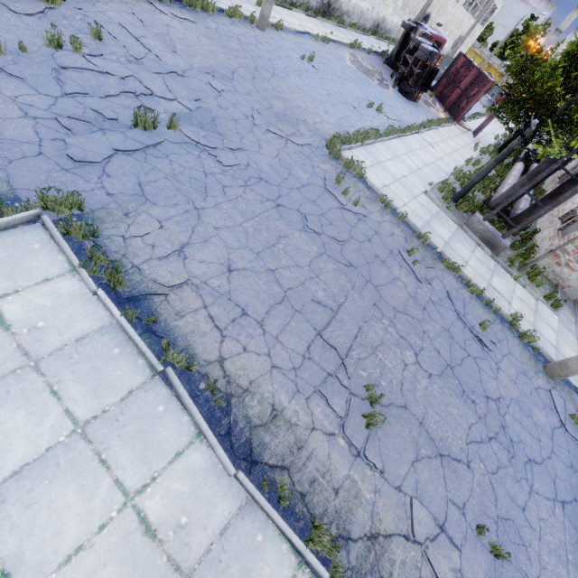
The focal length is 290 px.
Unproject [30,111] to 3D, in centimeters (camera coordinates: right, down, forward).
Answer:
(-489, -335, 546)

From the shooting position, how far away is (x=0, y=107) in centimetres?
522

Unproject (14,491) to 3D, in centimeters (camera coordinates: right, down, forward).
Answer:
(-274, 203, 289)

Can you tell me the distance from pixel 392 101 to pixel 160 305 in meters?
19.6

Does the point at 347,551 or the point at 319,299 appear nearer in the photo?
the point at 347,551

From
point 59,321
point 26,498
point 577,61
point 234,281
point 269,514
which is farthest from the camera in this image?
point 577,61

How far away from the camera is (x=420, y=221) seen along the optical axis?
34.0 ft

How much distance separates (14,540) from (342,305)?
18.2 feet

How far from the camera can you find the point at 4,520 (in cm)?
276

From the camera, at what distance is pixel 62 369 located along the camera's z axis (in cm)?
358

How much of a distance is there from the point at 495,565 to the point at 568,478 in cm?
354

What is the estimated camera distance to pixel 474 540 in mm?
4750

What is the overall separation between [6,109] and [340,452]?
8.34 meters

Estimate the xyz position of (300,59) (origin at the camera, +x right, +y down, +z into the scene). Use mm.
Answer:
(559, -11389, 14320)

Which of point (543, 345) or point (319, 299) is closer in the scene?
point (319, 299)

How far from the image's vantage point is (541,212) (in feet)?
33.9

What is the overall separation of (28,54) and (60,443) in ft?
26.3

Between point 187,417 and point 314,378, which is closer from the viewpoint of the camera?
point 187,417

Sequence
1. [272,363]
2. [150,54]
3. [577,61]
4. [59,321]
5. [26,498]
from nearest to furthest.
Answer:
1. [26,498]
2. [59,321]
3. [272,363]
4. [150,54]
5. [577,61]

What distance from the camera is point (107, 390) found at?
3.66 metres

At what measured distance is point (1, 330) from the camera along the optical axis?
3.52 metres

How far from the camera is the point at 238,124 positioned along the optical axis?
335 inches

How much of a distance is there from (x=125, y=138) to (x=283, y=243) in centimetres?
399
